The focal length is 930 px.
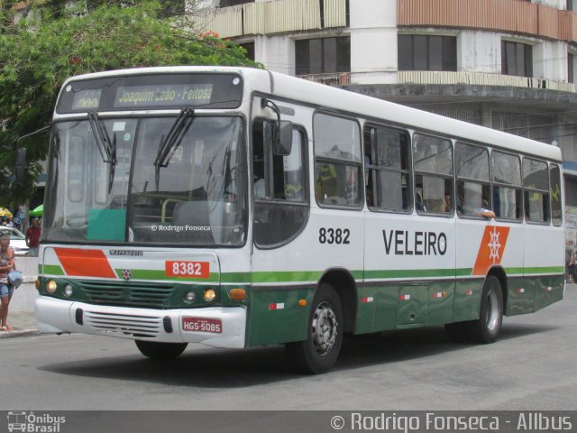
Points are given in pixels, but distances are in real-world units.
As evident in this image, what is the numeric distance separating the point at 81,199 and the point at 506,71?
29.4 metres

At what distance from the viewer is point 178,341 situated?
9055 millimetres

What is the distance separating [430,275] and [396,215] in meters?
1.27

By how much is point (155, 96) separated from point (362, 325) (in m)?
3.65

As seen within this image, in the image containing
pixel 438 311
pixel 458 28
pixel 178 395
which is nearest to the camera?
pixel 178 395

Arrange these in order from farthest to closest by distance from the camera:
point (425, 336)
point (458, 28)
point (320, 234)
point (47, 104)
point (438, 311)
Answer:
point (458, 28) → point (47, 104) → point (425, 336) → point (438, 311) → point (320, 234)

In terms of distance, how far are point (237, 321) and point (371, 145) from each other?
3.47 meters

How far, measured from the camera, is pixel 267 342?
926 centimetres

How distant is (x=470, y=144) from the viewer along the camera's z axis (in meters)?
14.0

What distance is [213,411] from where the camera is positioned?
7.82 meters

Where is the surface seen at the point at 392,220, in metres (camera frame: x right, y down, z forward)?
(1.31, 0.05, 11.70)

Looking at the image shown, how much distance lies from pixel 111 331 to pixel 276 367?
2.31 meters

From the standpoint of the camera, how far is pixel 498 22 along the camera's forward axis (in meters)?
35.9

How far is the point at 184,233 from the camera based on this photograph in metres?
9.09

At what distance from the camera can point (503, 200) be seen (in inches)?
587

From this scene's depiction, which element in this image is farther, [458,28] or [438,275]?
[458,28]

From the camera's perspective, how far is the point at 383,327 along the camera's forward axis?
11.4 meters

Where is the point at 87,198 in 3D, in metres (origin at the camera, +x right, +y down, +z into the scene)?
(-2.07, -0.19, 9.62)

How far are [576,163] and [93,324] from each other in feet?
113

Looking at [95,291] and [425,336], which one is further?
[425,336]

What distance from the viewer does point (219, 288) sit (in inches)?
353

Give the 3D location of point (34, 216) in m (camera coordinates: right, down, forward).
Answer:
(-8.64, 0.02, 31.73)

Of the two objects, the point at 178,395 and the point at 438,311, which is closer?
the point at 178,395
